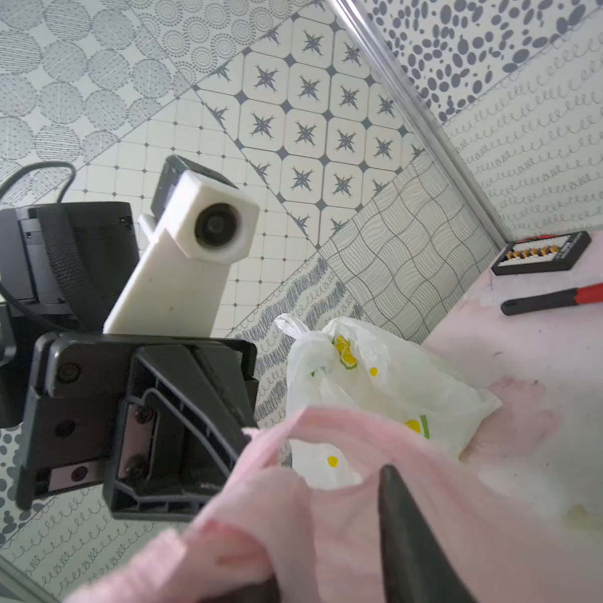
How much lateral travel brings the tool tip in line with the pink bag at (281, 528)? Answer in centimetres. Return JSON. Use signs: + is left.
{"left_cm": 1.1}
